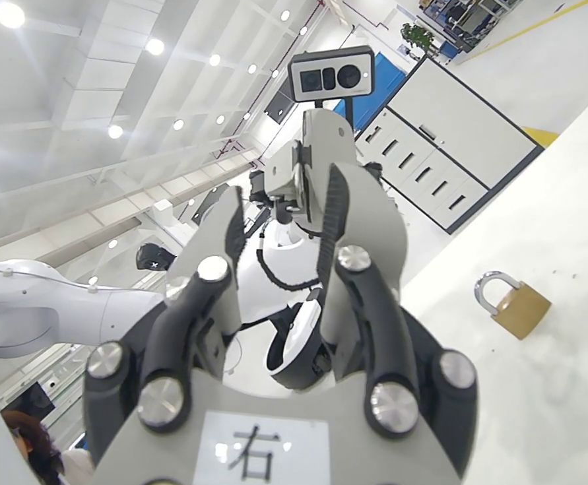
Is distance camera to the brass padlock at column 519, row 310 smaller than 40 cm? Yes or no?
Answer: yes
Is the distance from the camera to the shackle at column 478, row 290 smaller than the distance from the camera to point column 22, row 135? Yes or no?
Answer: yes
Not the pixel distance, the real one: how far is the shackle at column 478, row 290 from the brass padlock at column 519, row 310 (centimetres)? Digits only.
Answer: 3.5
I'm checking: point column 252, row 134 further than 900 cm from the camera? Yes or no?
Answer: no
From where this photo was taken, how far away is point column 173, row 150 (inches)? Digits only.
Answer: 214.8
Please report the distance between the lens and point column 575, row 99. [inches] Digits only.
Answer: 70.2
